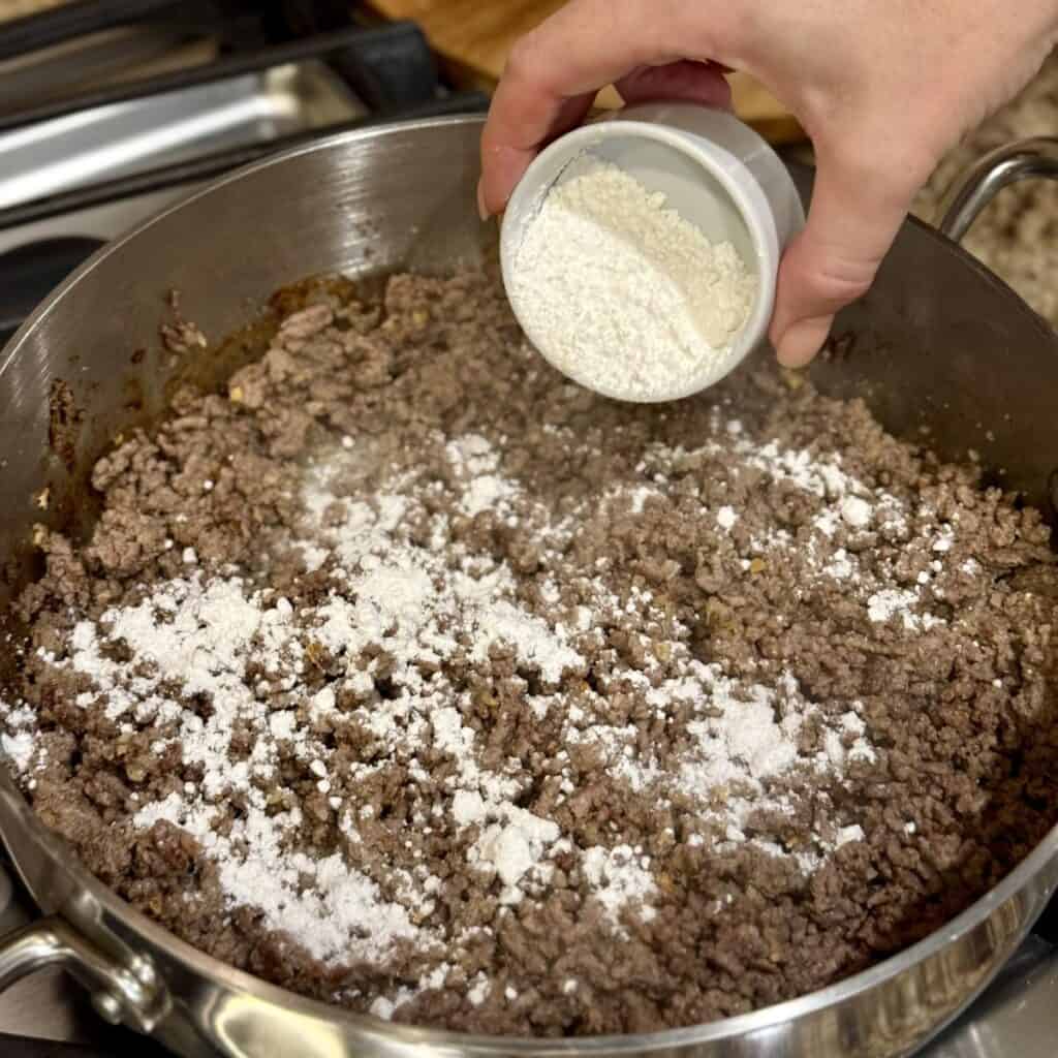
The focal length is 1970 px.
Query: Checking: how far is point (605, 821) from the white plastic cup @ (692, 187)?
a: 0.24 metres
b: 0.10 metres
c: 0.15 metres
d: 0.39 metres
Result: c
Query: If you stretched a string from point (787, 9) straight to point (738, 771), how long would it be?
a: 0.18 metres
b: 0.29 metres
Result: a
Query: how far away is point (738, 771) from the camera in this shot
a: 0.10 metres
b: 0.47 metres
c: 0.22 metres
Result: b
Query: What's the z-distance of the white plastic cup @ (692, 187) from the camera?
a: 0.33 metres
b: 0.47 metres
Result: b
